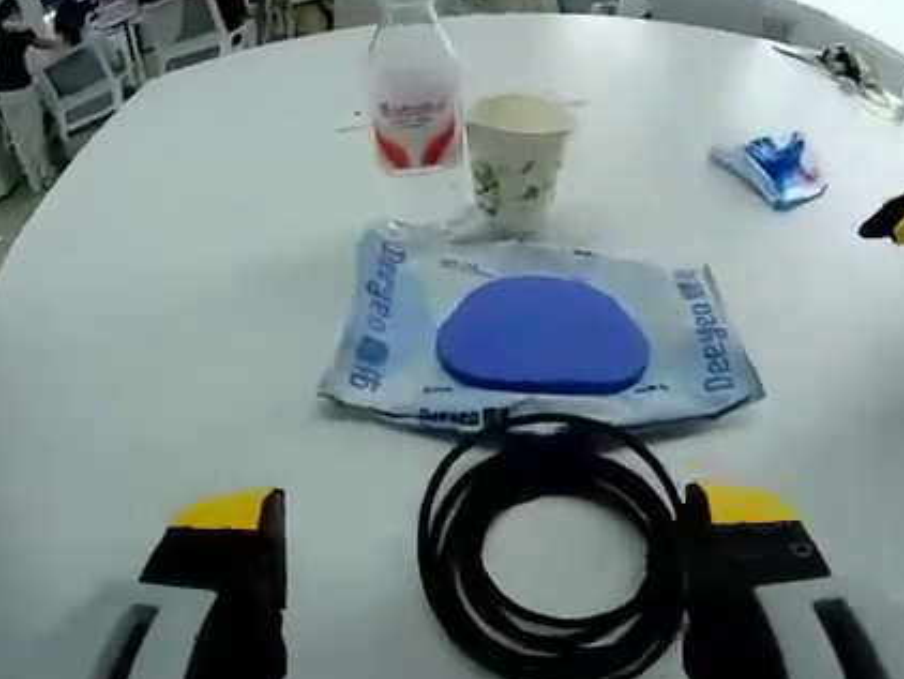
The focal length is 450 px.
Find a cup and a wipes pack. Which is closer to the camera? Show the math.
Cup: pixel (517, 161), depth ≈ 26.7 cm
Wipes pack: pixel (540, 345), depth ≈ 22.8 cm
Depths: 22.8 < 26.7
Closer to the camera: wipes pack
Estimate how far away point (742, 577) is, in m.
0.063
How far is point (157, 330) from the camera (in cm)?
24.2
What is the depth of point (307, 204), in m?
0.339
